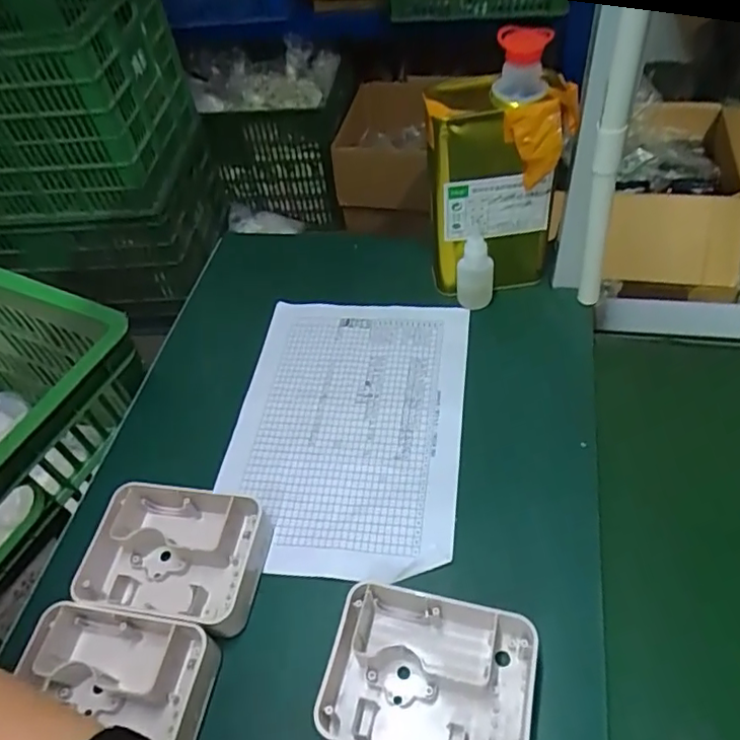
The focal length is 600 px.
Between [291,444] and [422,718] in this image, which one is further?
[291,444]

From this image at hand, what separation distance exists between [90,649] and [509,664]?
306mm

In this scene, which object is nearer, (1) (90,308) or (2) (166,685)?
(2) (166,685)

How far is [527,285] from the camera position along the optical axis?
0.625 m

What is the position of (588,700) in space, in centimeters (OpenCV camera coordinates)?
(14.5, 22.0, 39.9)

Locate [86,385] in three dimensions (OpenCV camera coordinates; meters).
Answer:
(-0.260, 0.014, 0.553)

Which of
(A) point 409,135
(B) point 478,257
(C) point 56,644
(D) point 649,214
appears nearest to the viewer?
(C) point 56,644

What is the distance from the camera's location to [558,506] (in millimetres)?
496

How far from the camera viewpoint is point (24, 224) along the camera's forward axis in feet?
4.791

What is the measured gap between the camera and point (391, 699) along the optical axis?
40.2 cm

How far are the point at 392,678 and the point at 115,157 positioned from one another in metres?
1.291

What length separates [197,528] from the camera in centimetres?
51.0

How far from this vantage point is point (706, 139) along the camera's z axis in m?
1.374

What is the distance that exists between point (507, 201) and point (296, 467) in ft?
1.007

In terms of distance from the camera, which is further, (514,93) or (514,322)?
(514,322)

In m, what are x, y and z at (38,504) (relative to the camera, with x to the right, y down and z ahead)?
(-0.299, 0.121, 0.542)

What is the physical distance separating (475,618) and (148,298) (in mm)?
1402

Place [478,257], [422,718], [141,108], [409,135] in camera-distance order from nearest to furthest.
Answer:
[422,718], [478,257], [141,108], [409,135]

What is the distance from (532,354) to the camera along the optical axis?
58.2cm

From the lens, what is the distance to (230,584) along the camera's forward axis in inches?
18.30

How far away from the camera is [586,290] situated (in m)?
0.595

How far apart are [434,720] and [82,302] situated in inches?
19.12

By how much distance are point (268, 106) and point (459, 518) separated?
1596 millimetres
